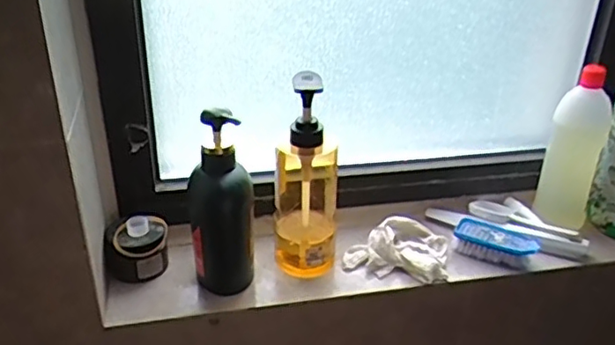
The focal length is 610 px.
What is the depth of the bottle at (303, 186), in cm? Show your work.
Edges: (306, 70), (306, 279)
Actual span across the line of sight: about 23.1 cm
Apparent span = 279 - 70 = 209 px
Depth = focal length * actual span / apparent span = 610 * 23.1 / 209 = 67.4 cm
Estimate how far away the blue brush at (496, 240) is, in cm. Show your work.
Edges: (453, 230), (536, 253)
Actual span across the line of sight: about 10.3 cm
Apparent span = sqrt((536 - 453)^2 + (253 - 230)^2) = 86 px
Depth = focal length * actual span / apparent span = 610 * 10.3 / 86 = 73.1 cm
